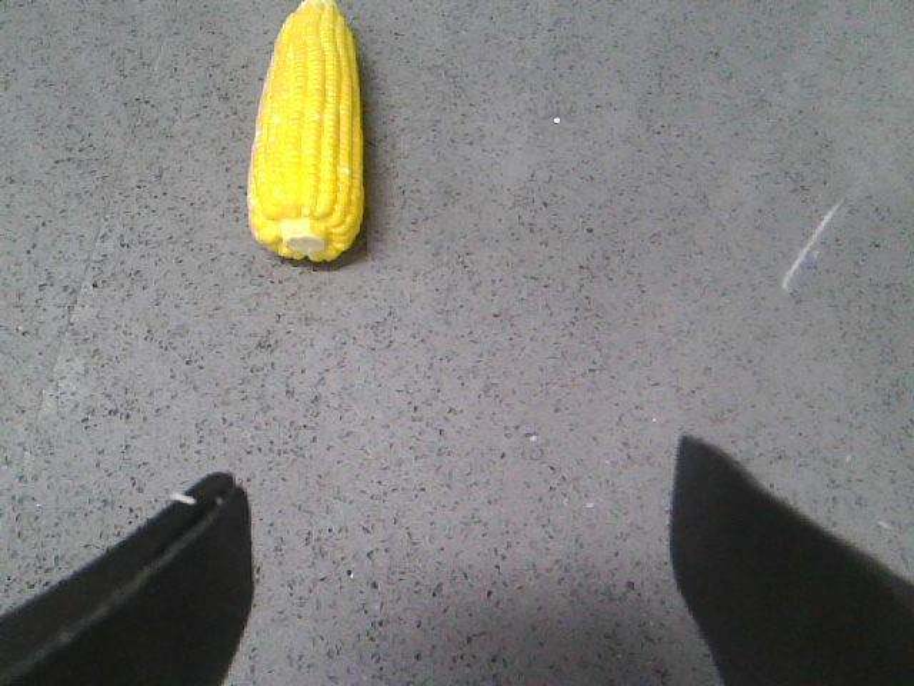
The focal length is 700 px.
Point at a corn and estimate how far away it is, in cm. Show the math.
Location: (306, 193)
Endpoints: (256, 130), (362, 130)
Apparent size = 362 - 256 = 106 px
Actual size ≈ 4.9 cm
Depth = focal length * actual size / apparent size = 700 * 4.9 / 106 = 32.4 cm
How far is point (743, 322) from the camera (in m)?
0.33
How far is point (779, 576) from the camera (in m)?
0.08
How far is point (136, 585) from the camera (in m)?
0.08
